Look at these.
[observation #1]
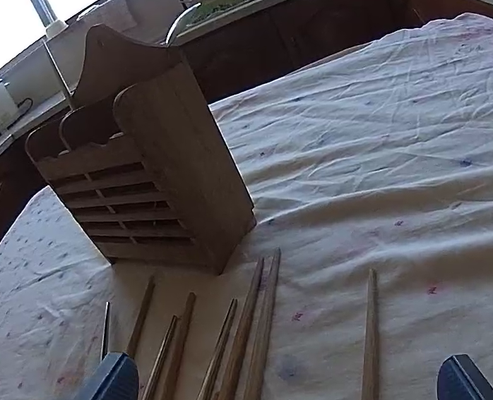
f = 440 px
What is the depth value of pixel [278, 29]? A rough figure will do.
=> Approximately 50 inches.
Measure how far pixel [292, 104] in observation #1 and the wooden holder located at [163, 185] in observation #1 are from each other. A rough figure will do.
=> Approximately 11 inches.
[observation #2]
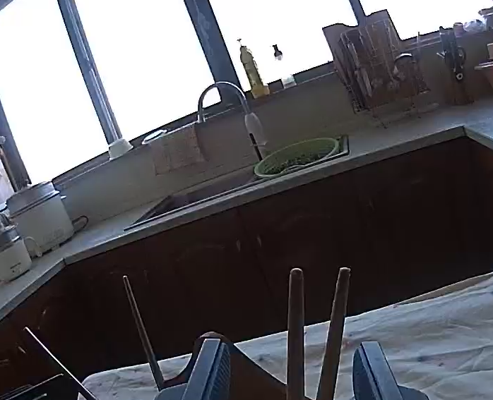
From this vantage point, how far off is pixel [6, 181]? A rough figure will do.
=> Approximately 87 inches.
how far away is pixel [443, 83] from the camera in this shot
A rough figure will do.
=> Approximately 57 inches.
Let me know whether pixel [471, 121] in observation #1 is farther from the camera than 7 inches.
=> Yes.
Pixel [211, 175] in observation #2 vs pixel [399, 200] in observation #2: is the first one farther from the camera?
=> Yes.
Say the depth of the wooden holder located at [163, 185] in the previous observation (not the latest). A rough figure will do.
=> Approximately 11 inches.
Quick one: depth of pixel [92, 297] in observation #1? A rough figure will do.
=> Approximately 14 inches.
